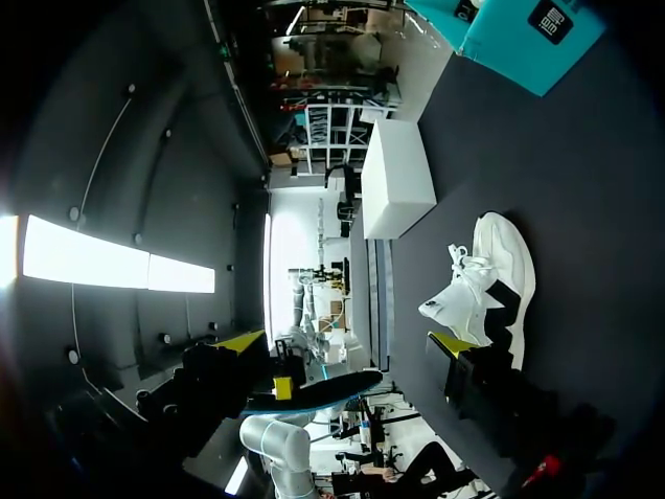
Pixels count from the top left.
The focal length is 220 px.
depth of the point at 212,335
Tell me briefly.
The range from the camera to the point at 212,335 is 11.7 feet.

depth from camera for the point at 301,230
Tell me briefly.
Looking through the camera, the point at 301,230 is about 16.0 feet away.

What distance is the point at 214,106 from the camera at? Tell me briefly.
The camera is separated from the point at 214,106 by 8.6 feet.

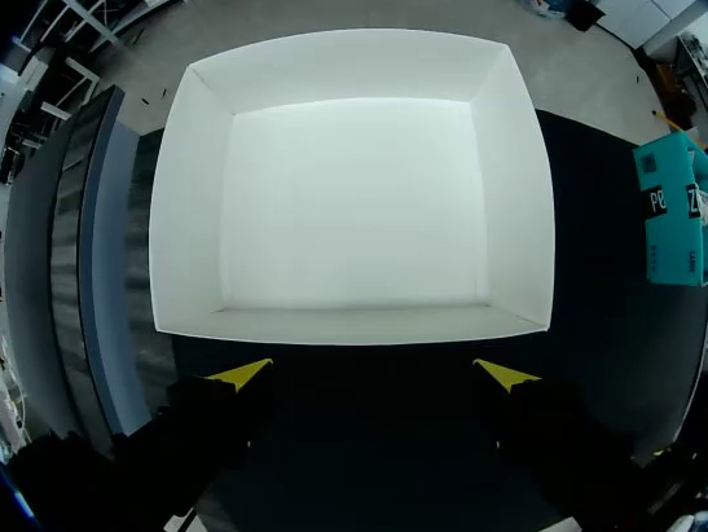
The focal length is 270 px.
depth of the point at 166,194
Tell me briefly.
The range from the camera to the point at 166,194 is 0.8 feet.

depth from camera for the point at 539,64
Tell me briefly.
Looking through the camera, the point at 539,64 is about 1.1 feet away.

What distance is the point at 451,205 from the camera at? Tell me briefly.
The camera is separated from the point at 451,205 by 1.1 feet.

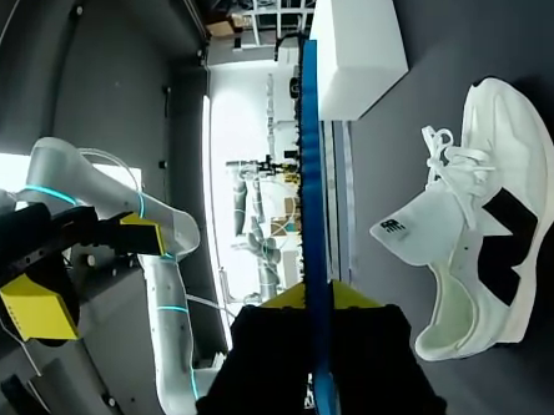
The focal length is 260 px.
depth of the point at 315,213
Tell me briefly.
The range from the camera to the point at 315,213 is 0.3 feet.

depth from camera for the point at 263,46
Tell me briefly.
Looking through the camera, the point at 263,46 is about 14.3 feet away.

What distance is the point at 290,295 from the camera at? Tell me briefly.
The camera is separated from the point at 290,295 by 0.3 feet.

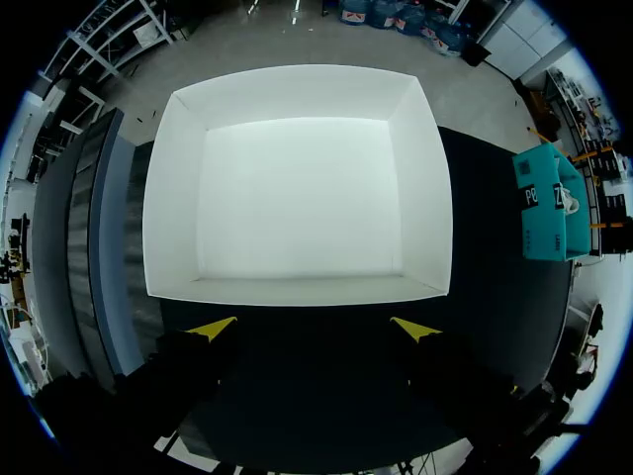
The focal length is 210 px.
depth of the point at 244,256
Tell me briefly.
The range from the camera to the point at 244,256 is 1.1 feet.

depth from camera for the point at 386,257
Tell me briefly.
Looking through the camera, the point at 386,257 is about 1.1 feet away.

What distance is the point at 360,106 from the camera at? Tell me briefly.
The camera is separated from the point at 360,106 by 1.0 feet.

